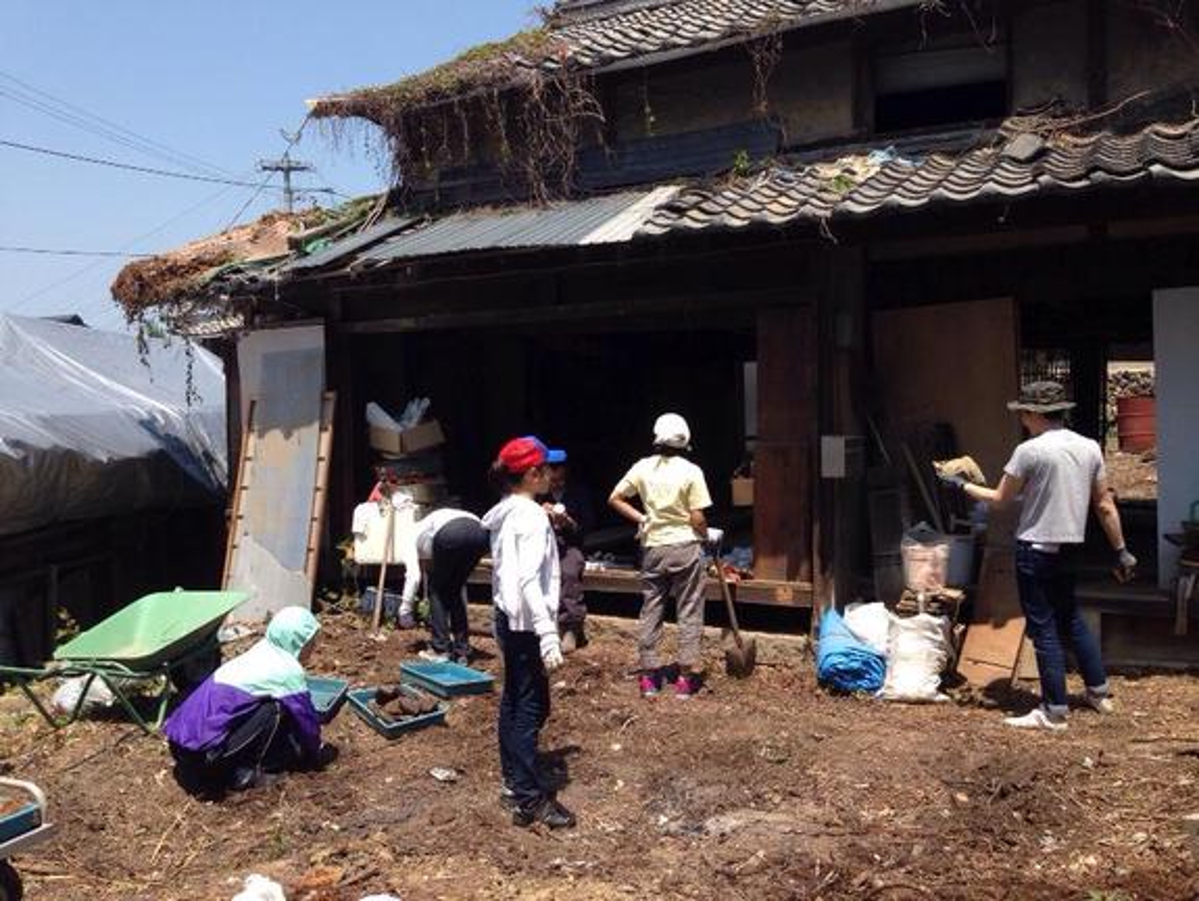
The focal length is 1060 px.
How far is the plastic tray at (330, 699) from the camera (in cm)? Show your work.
Edge pixels: (325, 675), (325, 724)
Physical size ≈ 33.5 cm
Size in pixels = 724 - 675 = 49 px
Depth = focal length × physical size / size in pixels = 1060 × 33.5 / 49 = 724.7 cm
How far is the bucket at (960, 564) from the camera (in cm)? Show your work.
Edge pixels: (961, 534), (959, 588)
Physical size ≈ 39.5 cm
Size in pixels = √((961 - 959)² + (588 - 534)²) = 54 px
Depth = focal length × physical size / size in pixels = 1060 × 39.5 / 54 = 775.4 cm
